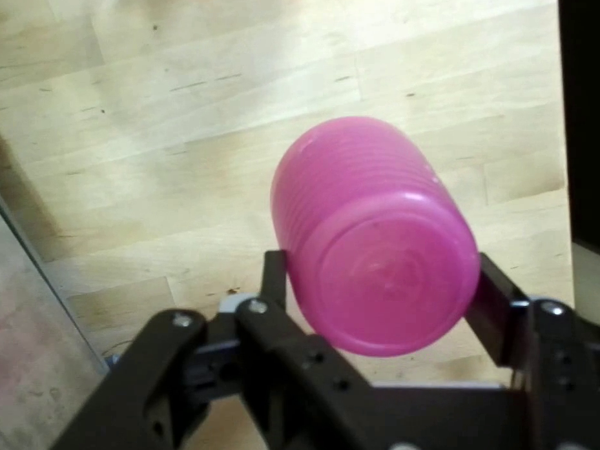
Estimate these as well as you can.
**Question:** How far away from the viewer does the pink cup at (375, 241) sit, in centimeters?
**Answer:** I'd say 13.8 cm.

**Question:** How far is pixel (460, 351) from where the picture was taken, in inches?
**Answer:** Looks like 11.7 in.

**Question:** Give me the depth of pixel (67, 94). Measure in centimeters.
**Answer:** That's 24.0 cm.

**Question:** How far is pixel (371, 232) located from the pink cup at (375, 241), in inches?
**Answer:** Just about 0.1 in.

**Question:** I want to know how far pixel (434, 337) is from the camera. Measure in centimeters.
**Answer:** I'd say 15.1 cm.

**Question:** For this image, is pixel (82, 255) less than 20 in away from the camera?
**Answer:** Yes

